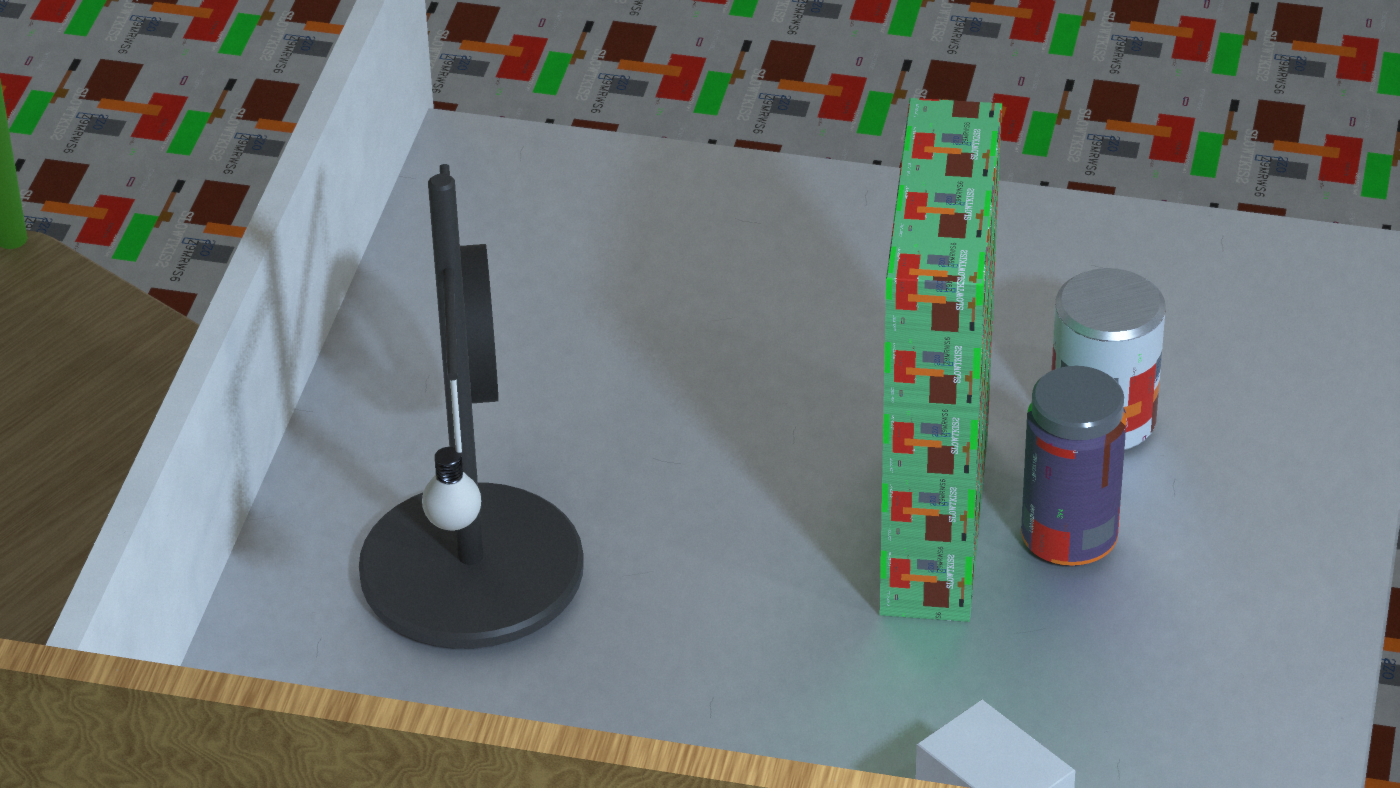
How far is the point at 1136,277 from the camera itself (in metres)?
2.676

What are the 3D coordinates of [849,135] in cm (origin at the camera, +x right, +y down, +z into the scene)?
(16.9, -29.1, 445.4)

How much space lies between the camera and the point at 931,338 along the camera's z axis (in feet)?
7.967

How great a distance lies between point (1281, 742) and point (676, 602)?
0.406m

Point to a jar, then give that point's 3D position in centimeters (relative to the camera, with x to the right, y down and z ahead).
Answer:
[1073, 465], at (24.2, 4.6, 255.9)

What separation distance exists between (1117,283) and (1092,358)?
2.32 inches

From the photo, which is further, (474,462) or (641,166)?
(641,166)

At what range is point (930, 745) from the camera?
2.407m

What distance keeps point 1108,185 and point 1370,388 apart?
1.643 meters

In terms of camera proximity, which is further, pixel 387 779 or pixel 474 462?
pixel 474 462

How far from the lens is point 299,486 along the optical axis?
8.850 ft

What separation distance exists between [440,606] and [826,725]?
26.9cm

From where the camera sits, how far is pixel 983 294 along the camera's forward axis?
7.897 ft

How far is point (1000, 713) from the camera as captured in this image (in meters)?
2.427

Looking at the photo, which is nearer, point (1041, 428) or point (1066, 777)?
point (1066, 777)

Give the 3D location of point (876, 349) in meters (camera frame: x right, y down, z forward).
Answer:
(0.125, -0.031, 2.792)

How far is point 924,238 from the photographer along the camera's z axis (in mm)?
2428

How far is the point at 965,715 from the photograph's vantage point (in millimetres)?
2425
